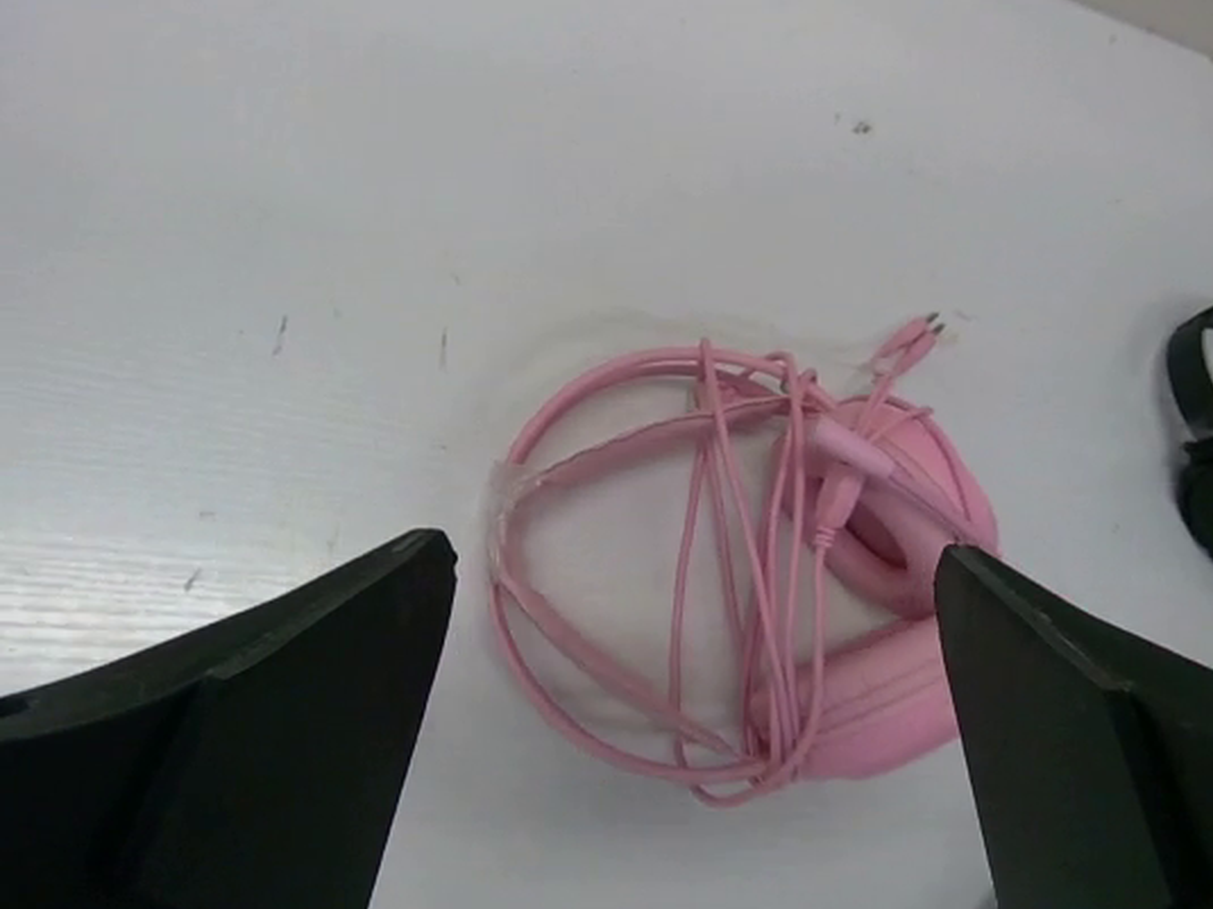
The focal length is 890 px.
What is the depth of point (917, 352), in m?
0.479
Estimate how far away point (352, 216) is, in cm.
38.3
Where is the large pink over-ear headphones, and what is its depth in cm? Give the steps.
Pixel: (874, 493)
Edges: (492, 611), (997, 524)
Apparent size = sqrt((997 - 492)**2 + (611 - 524)**2) = 512 px
Physical size ~ 21.0 cm
Distance = focal length * physical size / apparent size = 890 * 21.0 / 512 = 36.5 cm
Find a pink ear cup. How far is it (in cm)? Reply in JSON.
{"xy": [889, 715], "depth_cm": 32.4}
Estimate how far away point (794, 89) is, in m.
0.488
